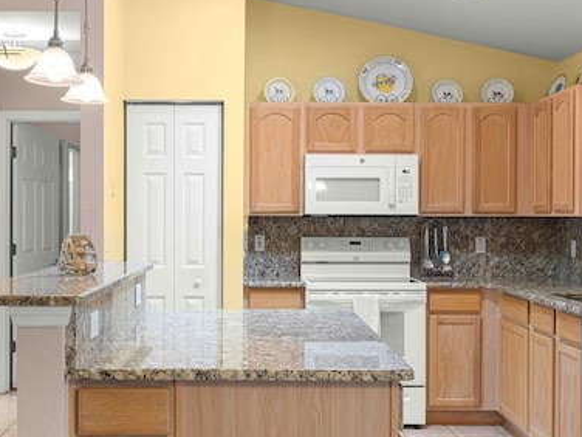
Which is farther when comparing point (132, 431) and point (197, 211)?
point (197, 211)

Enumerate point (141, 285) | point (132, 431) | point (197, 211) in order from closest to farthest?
point (132, 431), point (141, 285), point (197, 211)

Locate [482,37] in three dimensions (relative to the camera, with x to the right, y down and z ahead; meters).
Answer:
(1.31, -1.24, 5.49)

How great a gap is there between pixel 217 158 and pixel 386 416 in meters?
2.77

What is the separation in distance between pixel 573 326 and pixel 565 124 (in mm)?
1335

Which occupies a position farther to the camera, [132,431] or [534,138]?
[534,138]

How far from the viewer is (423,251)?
5.70 m

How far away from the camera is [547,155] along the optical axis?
16.3ft

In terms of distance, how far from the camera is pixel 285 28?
18.4 feet

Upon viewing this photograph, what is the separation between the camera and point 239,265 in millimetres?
4887

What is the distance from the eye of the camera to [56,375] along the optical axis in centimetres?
239

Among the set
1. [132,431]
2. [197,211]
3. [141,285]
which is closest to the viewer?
[132,431]

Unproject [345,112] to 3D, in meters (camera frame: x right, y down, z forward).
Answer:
(0.37, -0.71, 5.31)

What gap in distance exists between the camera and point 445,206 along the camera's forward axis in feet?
17.6

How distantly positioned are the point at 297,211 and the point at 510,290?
1.43m

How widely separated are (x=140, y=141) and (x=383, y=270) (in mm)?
1930

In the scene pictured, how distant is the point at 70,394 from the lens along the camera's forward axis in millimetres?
2438

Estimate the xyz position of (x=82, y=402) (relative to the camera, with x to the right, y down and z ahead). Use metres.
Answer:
(-0.64, 0.57, 2.45)

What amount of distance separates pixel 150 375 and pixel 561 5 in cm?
325

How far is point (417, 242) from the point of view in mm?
5693

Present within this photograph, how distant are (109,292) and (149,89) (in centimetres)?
215

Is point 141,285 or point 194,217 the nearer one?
point 141,285

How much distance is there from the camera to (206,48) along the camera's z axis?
4830 millimetres
